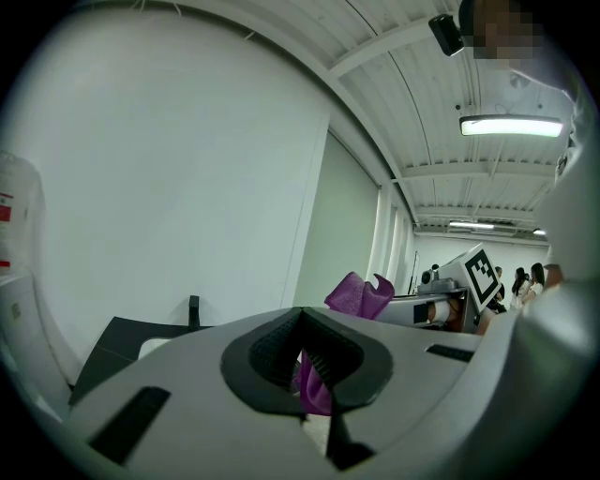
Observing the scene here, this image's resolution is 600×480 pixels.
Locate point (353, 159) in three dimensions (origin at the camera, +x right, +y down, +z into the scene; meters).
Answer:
(0.724, -1.089, 1.704)

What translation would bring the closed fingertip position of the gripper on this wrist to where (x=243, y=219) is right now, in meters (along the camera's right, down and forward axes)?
(-0.307, -0.159, 0.597)

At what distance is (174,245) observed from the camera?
507 mm

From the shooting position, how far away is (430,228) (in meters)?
3.682

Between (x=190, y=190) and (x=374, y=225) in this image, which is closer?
(x=190, y=190)

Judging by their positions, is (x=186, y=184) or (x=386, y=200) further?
(x=386, y=200)

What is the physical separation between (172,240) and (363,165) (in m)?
2.282

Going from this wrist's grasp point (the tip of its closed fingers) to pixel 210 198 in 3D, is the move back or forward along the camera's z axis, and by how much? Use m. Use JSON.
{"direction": "forward", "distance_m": 0.482}

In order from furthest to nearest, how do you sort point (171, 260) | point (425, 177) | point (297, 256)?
point (425, 177), point (297, 256), point (171, 260)

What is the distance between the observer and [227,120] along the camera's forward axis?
1.888ft

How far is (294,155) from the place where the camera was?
87.2cm

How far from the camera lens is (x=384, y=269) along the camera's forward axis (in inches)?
108.45

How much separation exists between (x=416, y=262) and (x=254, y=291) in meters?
4.034

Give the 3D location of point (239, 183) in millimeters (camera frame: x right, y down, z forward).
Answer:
(-317, -295, 673)

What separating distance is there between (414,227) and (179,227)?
18.308 feet

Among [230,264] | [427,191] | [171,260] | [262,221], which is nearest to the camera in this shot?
[171,260]

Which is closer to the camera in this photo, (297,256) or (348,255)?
(297,256)

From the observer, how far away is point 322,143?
1.026 metres

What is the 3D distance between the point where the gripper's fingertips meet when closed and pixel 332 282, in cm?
155.8

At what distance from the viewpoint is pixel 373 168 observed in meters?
1.915

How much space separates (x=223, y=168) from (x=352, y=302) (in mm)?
772

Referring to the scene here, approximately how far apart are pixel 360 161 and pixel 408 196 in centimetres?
171.8

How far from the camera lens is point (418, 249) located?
3.853 metres

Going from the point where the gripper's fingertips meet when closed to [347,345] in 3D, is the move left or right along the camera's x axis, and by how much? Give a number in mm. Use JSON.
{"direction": "right", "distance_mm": 20}

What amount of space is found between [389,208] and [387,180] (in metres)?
0.505

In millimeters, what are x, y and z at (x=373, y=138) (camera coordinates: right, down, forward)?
(921, -1285, 1442)

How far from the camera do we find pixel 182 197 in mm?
511
